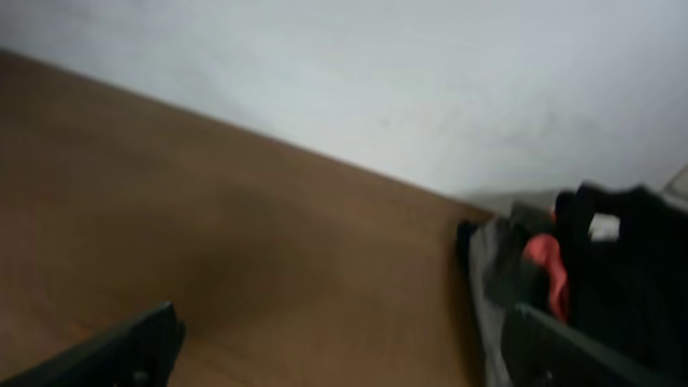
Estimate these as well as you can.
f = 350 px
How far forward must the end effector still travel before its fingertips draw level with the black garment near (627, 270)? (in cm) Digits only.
19
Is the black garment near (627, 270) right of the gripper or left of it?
right
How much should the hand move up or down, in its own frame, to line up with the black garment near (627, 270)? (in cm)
13 down
